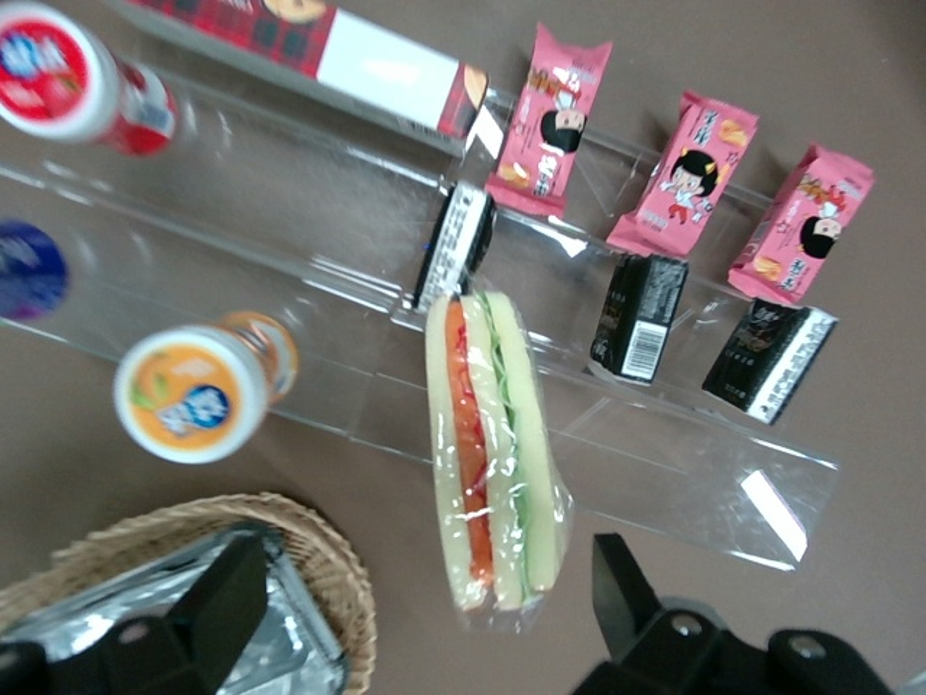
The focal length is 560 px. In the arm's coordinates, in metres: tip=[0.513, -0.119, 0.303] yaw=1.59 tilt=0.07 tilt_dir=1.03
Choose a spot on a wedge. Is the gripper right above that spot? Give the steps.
Wedge: at (495, 456)
Going straight down, the gripper lands at: (436, 425)
Gap right in the picture ~ 0.026 m
Gap up in the picture ~ -0.010 m
Picture right, in the arm's axes = (cos(yaw), sin(yaw)) = (cos(1.59), sin(1.59)) = (-0.019, 1.000)
Picture up, in the arm's axes = (-sin(yaw), cos(yaw)) = (-1.000, -0.019)
Move = gap right * picture right + gap up * picture up = 0.026 * (-0.019, 1.000) + (-0.010) * (-1.000, -0.019) = (0.010, 0.026) m
Target = tip + move = (0.513, -0.119) + (0.010, 0.026) = (0.523, -0.093) m
Distance to move = sqrt(0.010**2 + 0.026**2) = 0.028 m
Lined up (within 0.02 m)? 0.028 >= 0.02, so no
